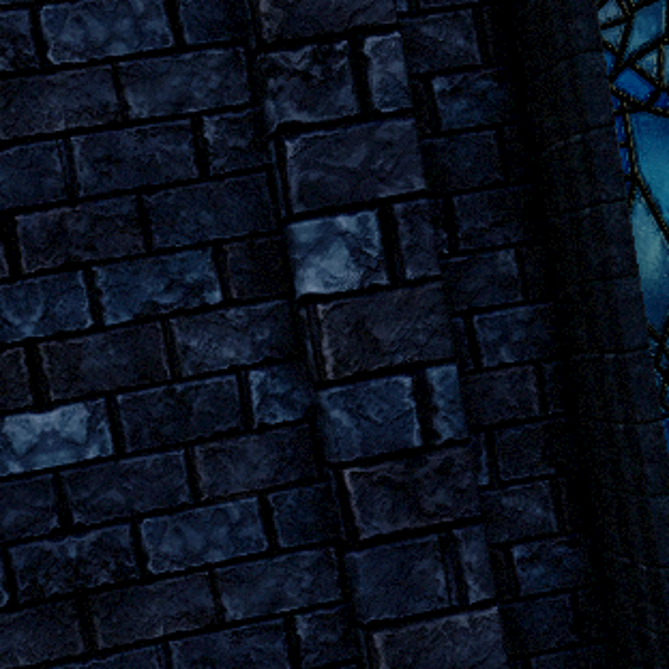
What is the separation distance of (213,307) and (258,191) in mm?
365

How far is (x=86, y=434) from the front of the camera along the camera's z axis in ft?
6.33

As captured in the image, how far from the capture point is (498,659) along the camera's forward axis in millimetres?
2075

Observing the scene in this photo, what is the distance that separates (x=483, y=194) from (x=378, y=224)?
0.36 meters

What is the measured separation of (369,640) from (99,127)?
1686 mm

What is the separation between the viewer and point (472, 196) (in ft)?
6.99

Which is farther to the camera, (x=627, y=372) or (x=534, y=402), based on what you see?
(x=534, y=402)

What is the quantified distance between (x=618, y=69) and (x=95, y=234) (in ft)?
6.49

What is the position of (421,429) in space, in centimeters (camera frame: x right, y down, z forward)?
(24, 28, 203)

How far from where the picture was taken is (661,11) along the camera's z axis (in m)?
2.68

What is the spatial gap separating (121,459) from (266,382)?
0.48 meters

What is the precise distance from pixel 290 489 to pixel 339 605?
386mm

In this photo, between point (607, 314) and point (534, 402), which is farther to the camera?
point (534, 402)

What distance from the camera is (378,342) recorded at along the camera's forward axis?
2.01 meters

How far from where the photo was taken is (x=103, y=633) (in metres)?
1.94

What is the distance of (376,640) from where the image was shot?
6.59 ft

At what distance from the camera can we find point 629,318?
6.28 ft

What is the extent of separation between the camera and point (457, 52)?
2123 millimetres

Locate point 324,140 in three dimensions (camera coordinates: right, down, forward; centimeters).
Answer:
(-4, -55, 198)

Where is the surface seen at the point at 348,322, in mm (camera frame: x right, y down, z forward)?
(31, -30, 1996)
